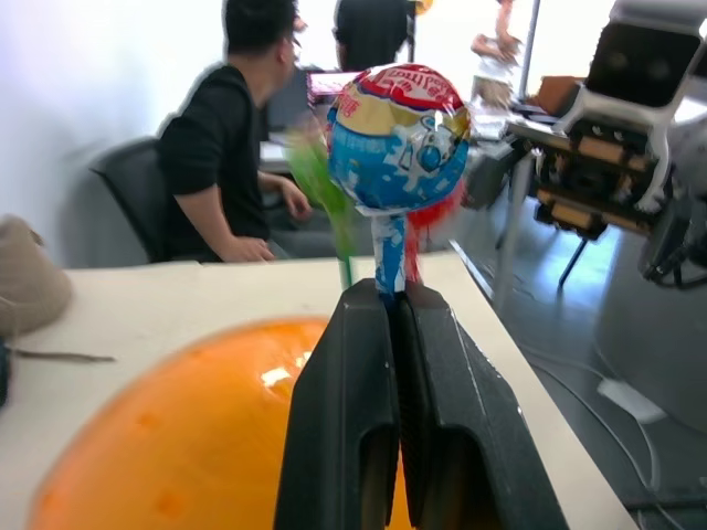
Where in the image can you see a blue-stick lollipop?
(x=398, y=138)
Tell me: pixel (x=62, y=286) or pixel (x=646, y=110), which is nearer the camera?
Pixel (x=646, y=110)
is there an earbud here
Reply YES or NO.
NO
